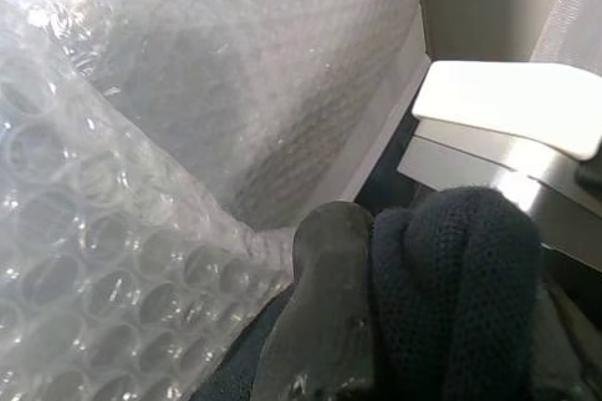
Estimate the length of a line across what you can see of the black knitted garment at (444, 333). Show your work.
Physical size ≈ 1.8 cm
Endpoints: (381, 332), (529, 336)
Size in pixels = √((529 - 381)² + (336 - 332)²) = 148 px
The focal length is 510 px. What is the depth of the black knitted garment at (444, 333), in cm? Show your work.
Distance from the camera = focal length × physical size / size in pixels = 510 × 1.8 / 148 = 6.2 cm
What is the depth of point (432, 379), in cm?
6.0
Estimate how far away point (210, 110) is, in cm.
14.6
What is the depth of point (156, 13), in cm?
12.1
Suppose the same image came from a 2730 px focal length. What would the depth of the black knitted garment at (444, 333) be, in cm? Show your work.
Distance from the camera = focal length × physical size / size in pixels = 2730 × 1.8 / 148 = 33.2 cm
